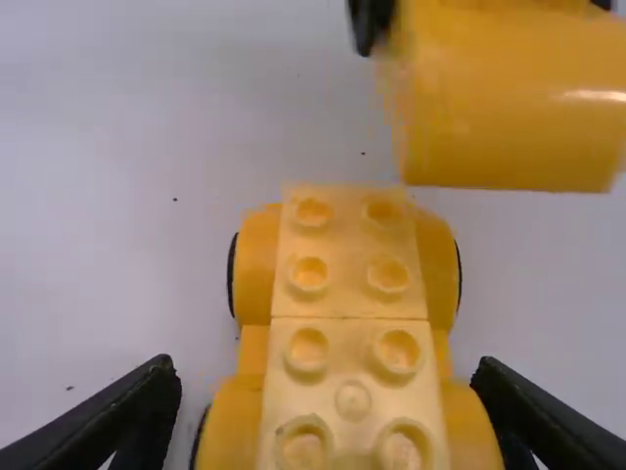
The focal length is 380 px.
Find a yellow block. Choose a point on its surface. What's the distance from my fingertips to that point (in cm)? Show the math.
Where the fingertips would meet: at (323, 377), depth: about 9.5 cm
Yellow block: at (353, 396), depth: about 6.8 cm
Forward = object depth - fingertip depth = 6.8 - 9.5 = -2.7 cm
Right of the fingertips: about 0.5 cm
Down from the fingertips: about -0.6 cm
Straight-line distance = sqrt(forward^2 + right^2 + down^2) = sqrt((-2.7)^2 + 0.5^2 + (-0.6)^2) = 2.8 cm
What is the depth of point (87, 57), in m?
0.210
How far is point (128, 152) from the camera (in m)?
0.164
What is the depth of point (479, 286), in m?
0.126
